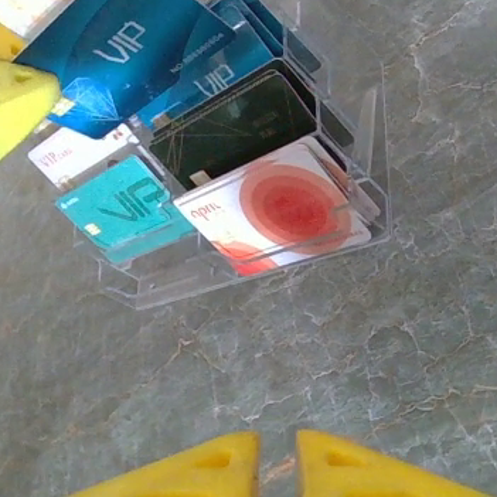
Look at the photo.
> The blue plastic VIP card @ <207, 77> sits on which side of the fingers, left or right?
left
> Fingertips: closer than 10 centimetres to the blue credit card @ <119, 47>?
nope
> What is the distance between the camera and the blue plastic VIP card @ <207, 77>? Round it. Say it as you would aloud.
twenty-five centimetres
